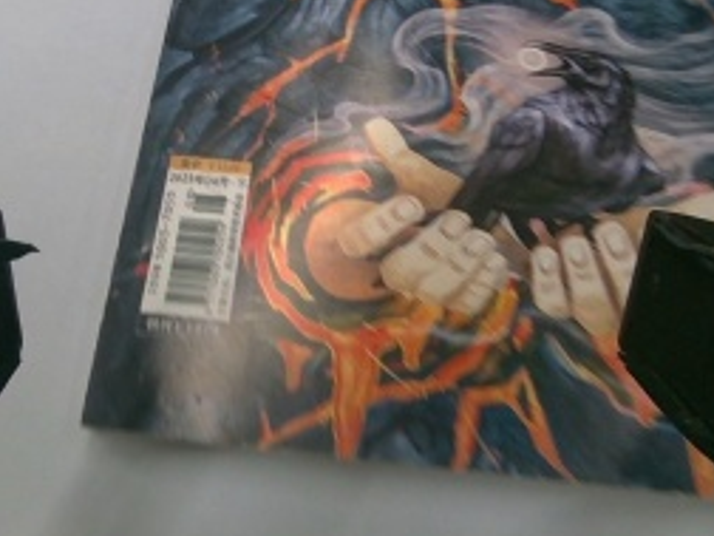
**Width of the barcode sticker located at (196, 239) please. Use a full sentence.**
Edge to edge, the barcode sticker located at (196, 239) spans 20 mm.

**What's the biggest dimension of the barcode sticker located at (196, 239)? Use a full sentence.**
Measured end to end, the barcode sticker located at (196, 239) is approximately 39 mm.

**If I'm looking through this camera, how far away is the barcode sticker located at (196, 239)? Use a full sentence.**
The photo places the barcode sticker located at (196, 239) at a depth of 145 mm.

